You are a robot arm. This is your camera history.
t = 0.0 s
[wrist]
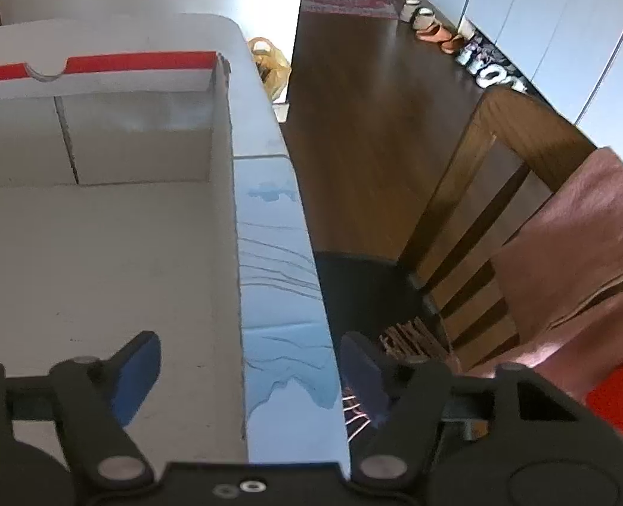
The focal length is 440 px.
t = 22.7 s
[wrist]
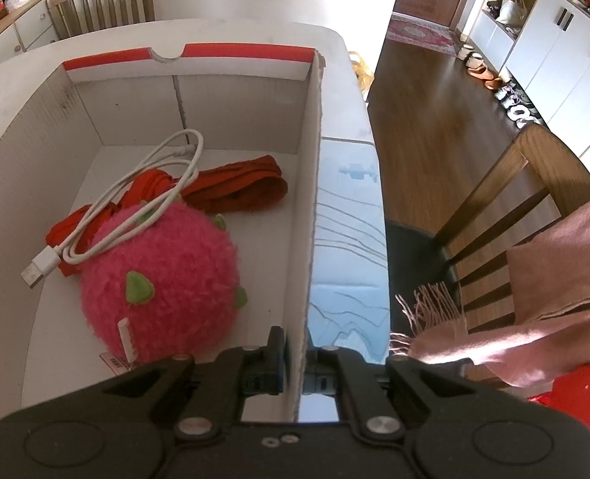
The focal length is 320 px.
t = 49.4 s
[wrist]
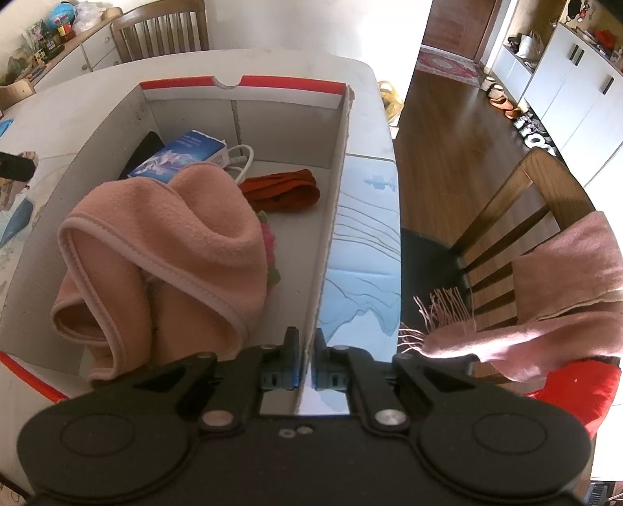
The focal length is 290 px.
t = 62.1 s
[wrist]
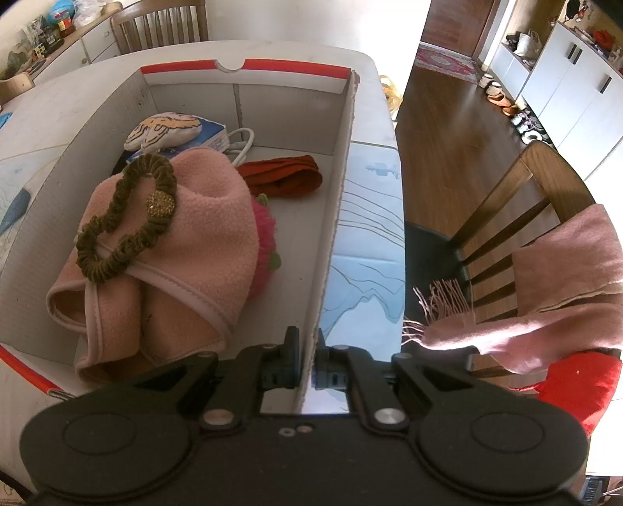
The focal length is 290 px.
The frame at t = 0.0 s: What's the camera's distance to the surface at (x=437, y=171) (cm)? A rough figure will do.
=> Seen from the camera, the surface at (x=437, y=171) lies at a depth of 152 cm.
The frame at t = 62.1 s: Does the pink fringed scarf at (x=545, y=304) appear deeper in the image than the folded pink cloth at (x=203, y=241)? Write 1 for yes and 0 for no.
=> 1
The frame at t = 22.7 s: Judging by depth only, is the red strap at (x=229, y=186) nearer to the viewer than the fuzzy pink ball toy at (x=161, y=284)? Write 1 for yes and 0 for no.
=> 0
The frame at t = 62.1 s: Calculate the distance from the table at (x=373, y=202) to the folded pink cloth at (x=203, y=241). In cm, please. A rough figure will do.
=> The table at (x=373, y=202) and the folded pink cloth at (x=203, y=241) are 18 cm apart.
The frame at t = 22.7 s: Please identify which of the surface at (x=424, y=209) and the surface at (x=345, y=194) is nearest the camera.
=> Of the surface at (x=424, y=209) and the surface at (x=345, y=194), the one in front from the camera's view is the surface at (x=345, y=194).
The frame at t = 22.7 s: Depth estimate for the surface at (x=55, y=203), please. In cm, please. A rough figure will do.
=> The surface at (x=55, y=203) has a depth from the camera of 21 cm.
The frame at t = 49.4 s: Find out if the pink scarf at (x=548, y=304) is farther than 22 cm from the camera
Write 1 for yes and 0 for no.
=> 1
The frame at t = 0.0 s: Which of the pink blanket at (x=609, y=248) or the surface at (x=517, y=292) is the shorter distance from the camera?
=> Of the two, the pink blanket at (x=609, y=248) and the surface at (x=517, y=292), the one nearest the camera is the pink blanket at (x=609, y=248).
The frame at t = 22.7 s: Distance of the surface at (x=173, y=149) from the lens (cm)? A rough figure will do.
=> Relative to the camera, the surface at (x=173, y=149) sits at a depth of 26 cm.
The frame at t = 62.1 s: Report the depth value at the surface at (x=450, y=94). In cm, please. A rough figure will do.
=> The distance between the camera and the surface at (x=450, y=94) comes out to 161 cm.
